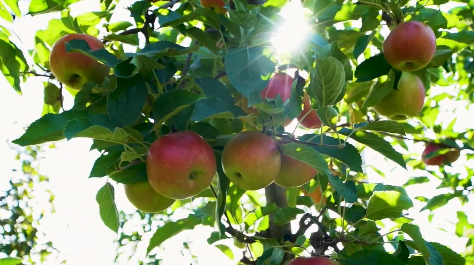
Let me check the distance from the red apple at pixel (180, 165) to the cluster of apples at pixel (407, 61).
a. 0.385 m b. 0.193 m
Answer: a
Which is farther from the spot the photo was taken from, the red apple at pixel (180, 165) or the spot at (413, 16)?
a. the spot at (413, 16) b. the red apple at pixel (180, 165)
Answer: a
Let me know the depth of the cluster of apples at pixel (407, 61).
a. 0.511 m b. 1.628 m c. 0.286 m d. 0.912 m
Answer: d
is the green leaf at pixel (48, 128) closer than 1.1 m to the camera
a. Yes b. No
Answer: a
